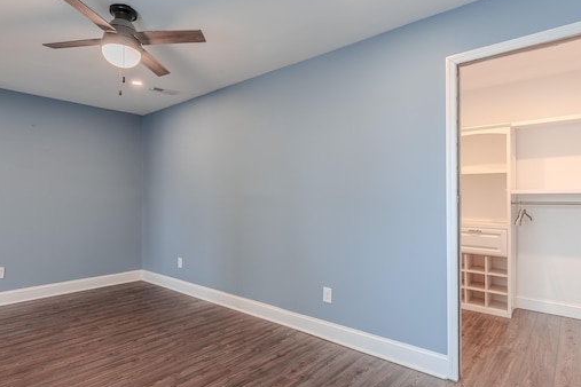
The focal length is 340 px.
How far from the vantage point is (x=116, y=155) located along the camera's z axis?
494 centimetres

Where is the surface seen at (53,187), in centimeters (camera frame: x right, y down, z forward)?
(-314, -8, 429)

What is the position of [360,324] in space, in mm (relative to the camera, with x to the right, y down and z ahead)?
(581, 1105, 2877)

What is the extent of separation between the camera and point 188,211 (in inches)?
176

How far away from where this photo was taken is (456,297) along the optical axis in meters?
2.42

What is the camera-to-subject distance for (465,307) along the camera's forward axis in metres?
4.01

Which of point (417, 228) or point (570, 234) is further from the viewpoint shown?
point (570, 234)

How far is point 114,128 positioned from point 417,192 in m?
4.38

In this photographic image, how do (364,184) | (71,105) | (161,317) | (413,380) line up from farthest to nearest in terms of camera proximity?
1. (71,105)
2. (161,317)
3. (364,184)
4. (413,380)

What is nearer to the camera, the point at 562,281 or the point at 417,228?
the point at 417,228

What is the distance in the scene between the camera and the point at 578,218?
3.75 meters

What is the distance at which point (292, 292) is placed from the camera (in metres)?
3.35

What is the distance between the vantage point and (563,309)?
3747 mm

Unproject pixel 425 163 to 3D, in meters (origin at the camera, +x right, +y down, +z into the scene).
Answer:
(0.99, -0.22, 2.56)

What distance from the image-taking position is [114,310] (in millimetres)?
3715

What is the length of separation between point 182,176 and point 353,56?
9.02ft

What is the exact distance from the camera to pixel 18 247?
398 cm

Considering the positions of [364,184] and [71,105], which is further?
[71,105]

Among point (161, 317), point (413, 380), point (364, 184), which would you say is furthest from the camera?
point (161, 317)

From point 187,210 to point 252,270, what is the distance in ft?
4.59

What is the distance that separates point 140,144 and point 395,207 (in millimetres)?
4163

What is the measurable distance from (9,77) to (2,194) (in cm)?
139

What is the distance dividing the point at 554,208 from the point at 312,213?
9.05 ft
